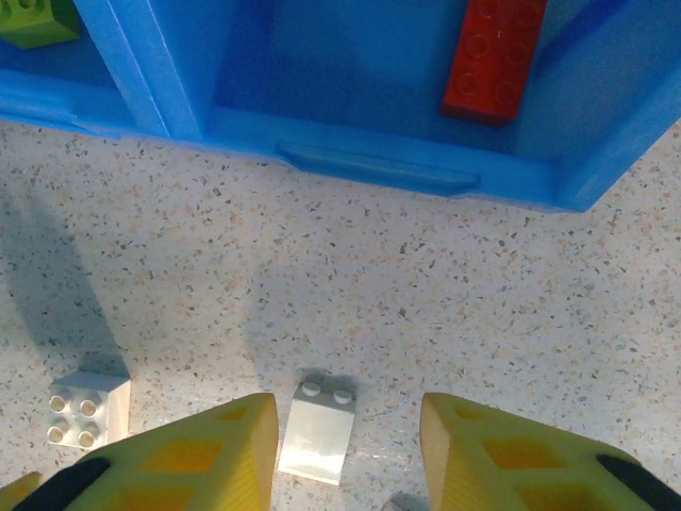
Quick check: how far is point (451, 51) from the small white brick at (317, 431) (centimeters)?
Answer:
19.2 centimeters
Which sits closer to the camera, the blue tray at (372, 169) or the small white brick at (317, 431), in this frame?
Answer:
the blue tray
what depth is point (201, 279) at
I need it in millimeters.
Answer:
215 millimeters
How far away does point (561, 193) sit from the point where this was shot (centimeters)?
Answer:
14.2 centimeters
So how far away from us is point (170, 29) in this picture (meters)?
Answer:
0.117 meters
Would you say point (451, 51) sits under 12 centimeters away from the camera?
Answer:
no
